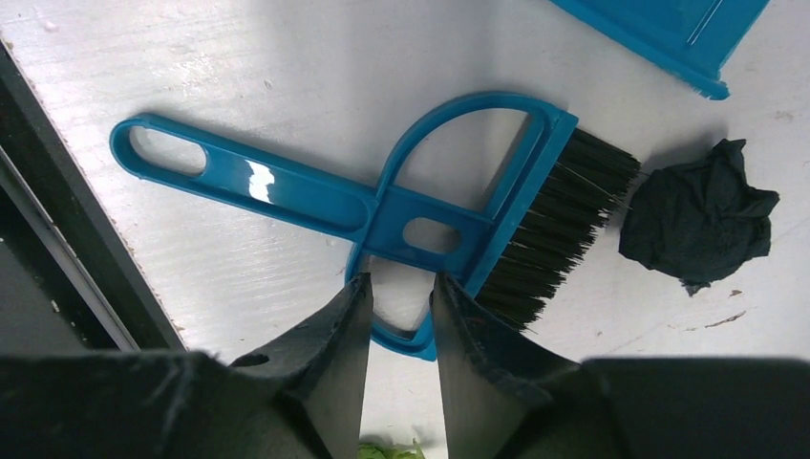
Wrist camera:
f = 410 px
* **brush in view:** yep
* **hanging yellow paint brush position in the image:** no hanging yellow paint brush in view
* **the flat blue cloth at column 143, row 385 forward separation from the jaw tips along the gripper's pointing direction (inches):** flat blue cloth not visible
